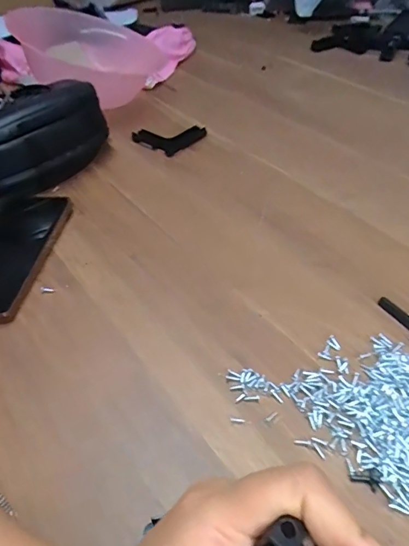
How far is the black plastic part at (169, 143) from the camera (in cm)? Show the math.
Opposite edges: (131, 138), (206, 134)
Physical size ≈ 9.8 cm
Size in pixels = √((206 - 131)² + (138 - 134)²) = 75 px
Focal length ≈ 420 px
Distance = focal length × physical size / size in pixels = 420 × 9.8 / 75 = 54.9 cm
